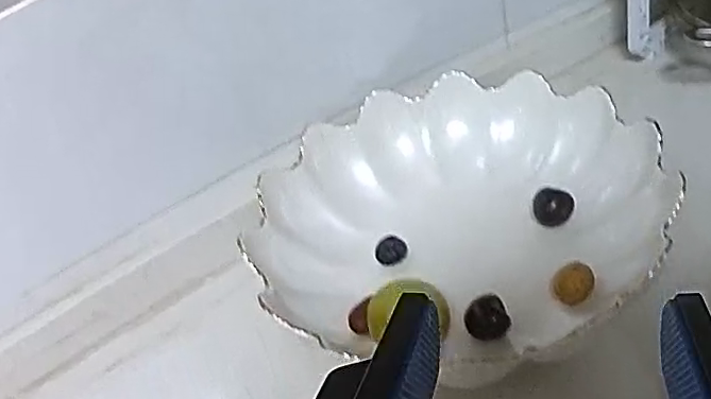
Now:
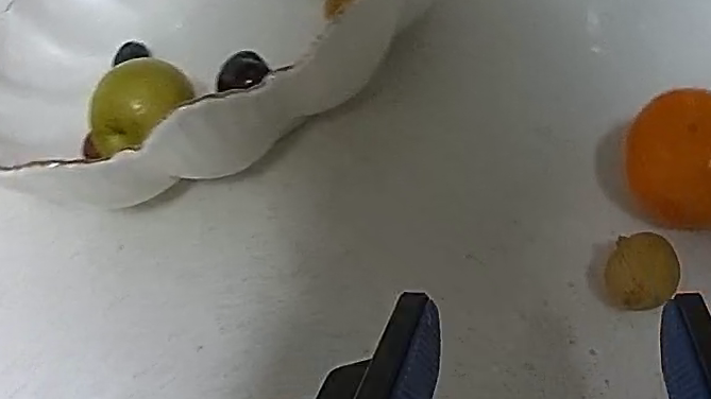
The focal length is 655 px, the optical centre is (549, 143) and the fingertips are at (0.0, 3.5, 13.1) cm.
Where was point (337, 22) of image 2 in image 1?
[566, 311]
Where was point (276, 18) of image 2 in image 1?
[514, 262]
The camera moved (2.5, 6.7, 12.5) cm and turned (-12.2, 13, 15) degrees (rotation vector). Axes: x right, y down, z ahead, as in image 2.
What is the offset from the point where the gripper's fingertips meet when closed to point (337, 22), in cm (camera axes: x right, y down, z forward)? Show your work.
Same point in image 1: (566, 311)
Lens distortion: too large to triangulate
Depth: about 19.2 cm
Right of the camera: about -6.5 cm
Down from the camera: about -3.7 cm
Offset = (right, down, depth) - fingertips = (-6.5, -3.7, 19.2) - (0.0, 3.5, 13.1) = (-6.5, -7.2, 6.1) cm
Between the fingers? no
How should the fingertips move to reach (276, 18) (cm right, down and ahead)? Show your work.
Same point in image 1: (514, 262)
Lens distortion: too large to triangulate
Depth: about 30.7 cm
Right of the camera: about -13.8 cm
Down from the camera: about -6.3 cm
Offset = (right, down, depth) - fingertips = (-13.8, -6.3, 30.7) - (0.0, 3.5, 13.1) = (-13.8, -9.8, 17.6) cm
Between the fingers? no
